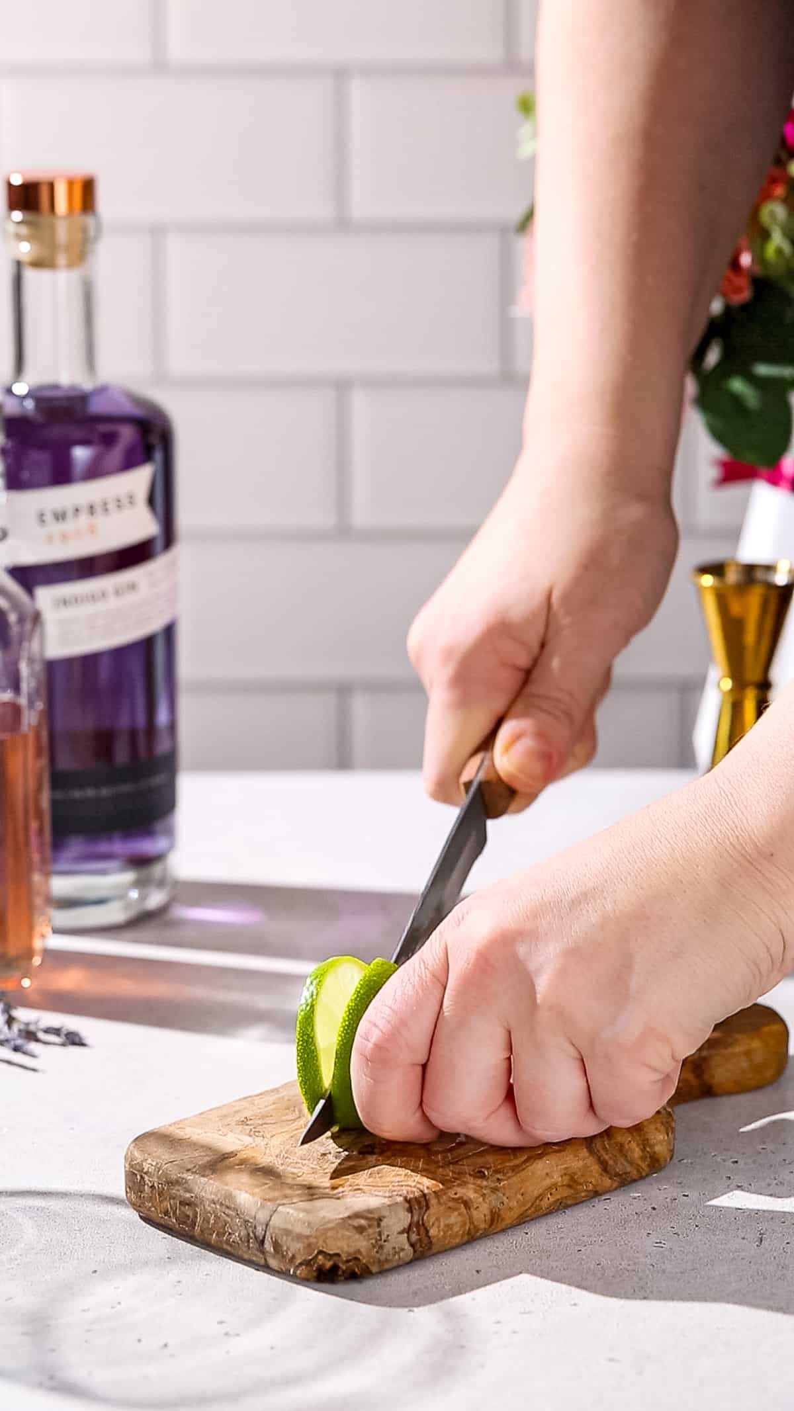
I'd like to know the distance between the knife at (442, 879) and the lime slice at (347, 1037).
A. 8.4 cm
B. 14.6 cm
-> A. 8.4 cm
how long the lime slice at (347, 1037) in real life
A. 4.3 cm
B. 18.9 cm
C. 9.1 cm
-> A. 4.3 cm
